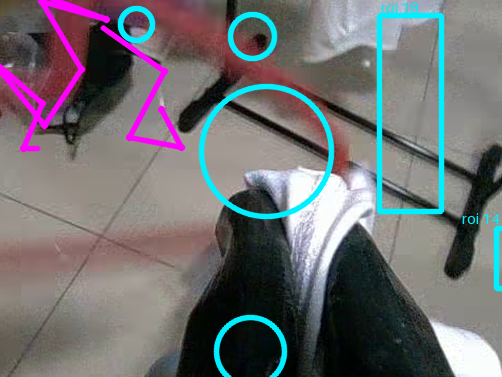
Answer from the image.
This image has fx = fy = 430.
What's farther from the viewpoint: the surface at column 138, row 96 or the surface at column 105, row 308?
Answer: the surface at column 138, row 96
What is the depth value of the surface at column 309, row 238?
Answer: 7 cm
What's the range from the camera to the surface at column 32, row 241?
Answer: 81 cm
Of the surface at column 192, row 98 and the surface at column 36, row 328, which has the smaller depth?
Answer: the surface at column 36, row 328
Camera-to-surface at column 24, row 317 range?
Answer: 75 cm
